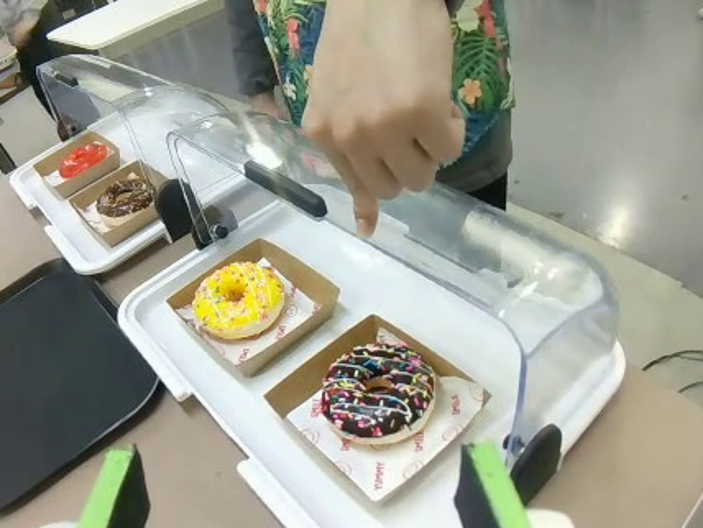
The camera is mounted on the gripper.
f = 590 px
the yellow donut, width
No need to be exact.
93 mm

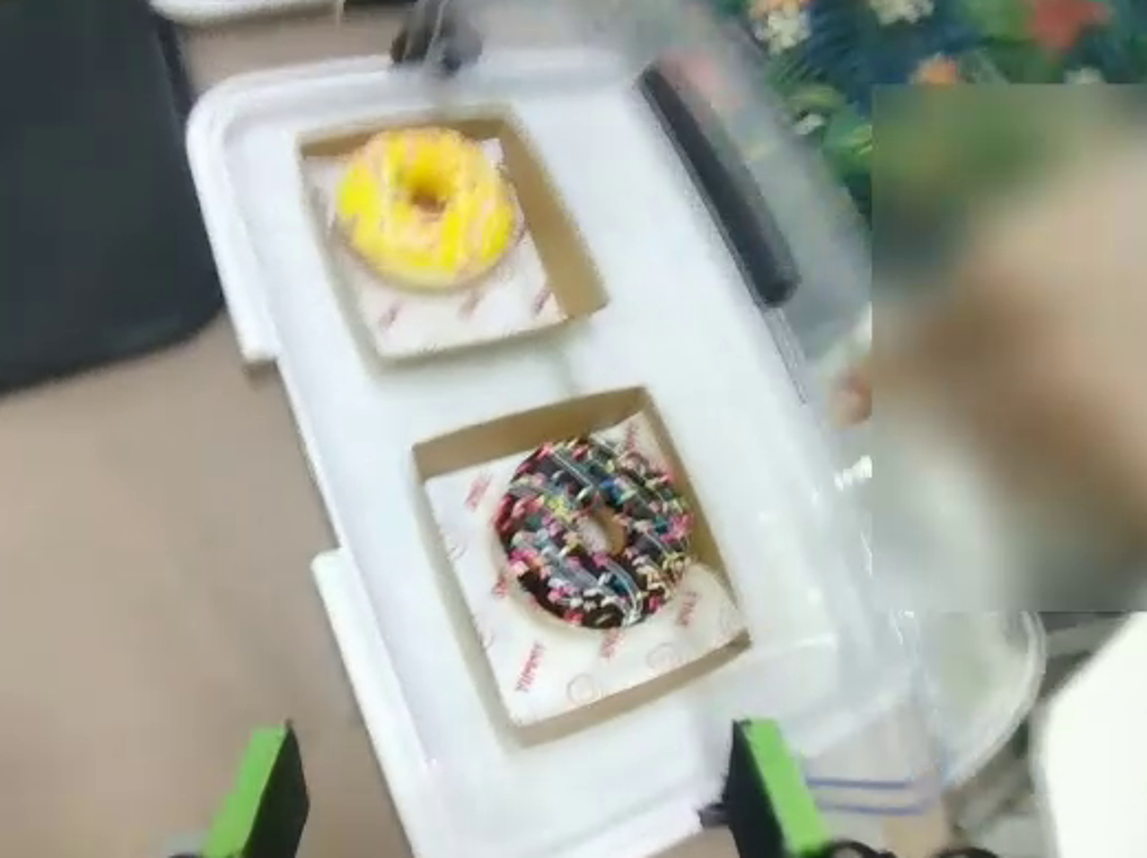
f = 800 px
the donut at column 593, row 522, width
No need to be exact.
89 mm

